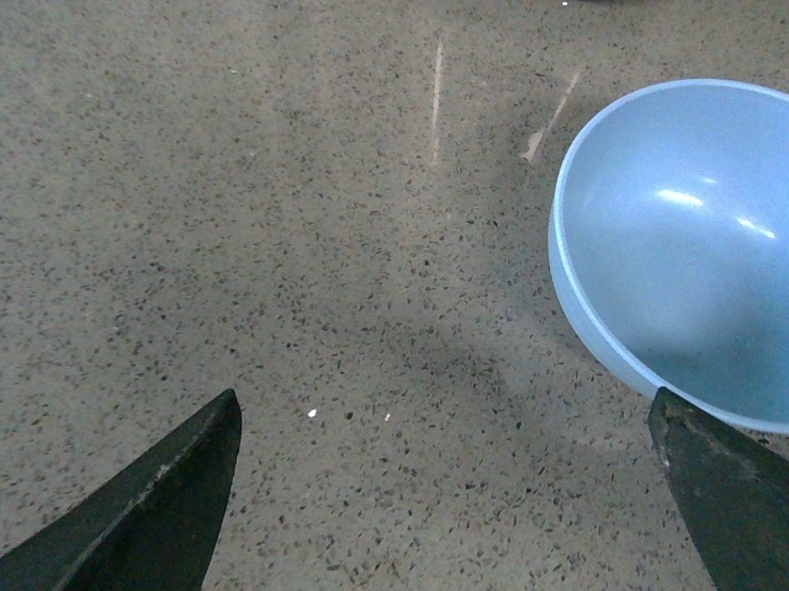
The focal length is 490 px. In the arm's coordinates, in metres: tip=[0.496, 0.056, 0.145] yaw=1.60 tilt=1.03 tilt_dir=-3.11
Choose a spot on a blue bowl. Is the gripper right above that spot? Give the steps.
Blue bowl: pixel (670, 233)
Going straight down, the gripper lands at: (411, 480)
Gap right in the image ~ 0.119 m
Gap up in the image ~ 0.109 m
Image right, in the arm's axes = (cos(yaw), sin(yaw)) = (cos(1.60), sin(1.60)) = (-0.029, 1.000)
Image up, in the arm's axes = (-sin(yaw), cos(yaw)) = (-1.000, -0.029)
Move = gap right * image right + gap up * image up = 0.119 * (-0.029, 1.000) + 0.109 * (-1.000, -0.029) = (-0.112, 0.116) m
Target = tip + move = (0.496, 0.056) + (-0.112, 0.116) = (0.384, 0.172) m
Distance to move = sqrt((-0.112)**2 + 0.116**2) = 0.161 m
Lined up (within 0.02 m)? 0.161 >= 0.02, so no
